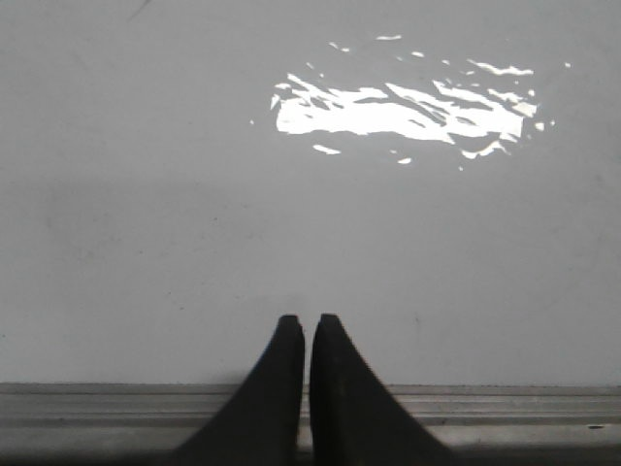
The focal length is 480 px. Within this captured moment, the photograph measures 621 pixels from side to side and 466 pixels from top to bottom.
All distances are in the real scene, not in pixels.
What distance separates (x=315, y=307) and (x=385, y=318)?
0.03 meters

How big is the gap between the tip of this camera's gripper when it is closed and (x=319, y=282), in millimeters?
67

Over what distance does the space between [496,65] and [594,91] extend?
44 mm

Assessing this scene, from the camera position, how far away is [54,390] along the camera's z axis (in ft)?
0.53

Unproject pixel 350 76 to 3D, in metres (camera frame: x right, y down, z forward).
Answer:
(0.017, -0.057, 0.200)

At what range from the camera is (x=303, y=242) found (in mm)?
186

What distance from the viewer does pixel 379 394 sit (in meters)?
0.08

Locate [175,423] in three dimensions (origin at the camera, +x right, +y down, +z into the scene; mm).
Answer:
(-45, 70, 161)

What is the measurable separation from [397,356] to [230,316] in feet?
0.21

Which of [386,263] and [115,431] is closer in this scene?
[115,431]

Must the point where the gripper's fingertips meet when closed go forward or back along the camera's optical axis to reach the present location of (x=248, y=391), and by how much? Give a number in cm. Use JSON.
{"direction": "back", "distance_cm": 3.7}

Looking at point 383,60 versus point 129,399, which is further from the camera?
point 383,60

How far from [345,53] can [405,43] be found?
0.086 feet

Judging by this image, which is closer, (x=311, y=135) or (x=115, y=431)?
(x=115, y=431)

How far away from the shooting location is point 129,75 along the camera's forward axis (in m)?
0.19

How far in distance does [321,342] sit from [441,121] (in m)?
0.13

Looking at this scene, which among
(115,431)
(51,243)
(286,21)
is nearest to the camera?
(115,431)

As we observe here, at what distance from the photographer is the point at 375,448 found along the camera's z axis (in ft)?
0.21

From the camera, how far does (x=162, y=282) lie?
0.585 feet

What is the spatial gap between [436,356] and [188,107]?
135 millimetres

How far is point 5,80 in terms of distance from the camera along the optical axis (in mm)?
189

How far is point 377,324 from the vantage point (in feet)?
0.59

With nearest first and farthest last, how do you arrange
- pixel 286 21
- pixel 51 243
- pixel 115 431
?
pixel 115 431 < pixel 51 243 < pixel 286 21

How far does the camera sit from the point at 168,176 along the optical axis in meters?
0.19

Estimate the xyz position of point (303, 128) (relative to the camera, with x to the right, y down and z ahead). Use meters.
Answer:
(-0.003, -0.034, 0.194)

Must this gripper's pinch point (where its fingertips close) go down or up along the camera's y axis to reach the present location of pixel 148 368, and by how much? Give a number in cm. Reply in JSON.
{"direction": "down", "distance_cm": 2.2}

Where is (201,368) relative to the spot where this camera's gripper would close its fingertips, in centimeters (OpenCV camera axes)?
(-3.9, 2.2, 5.5)
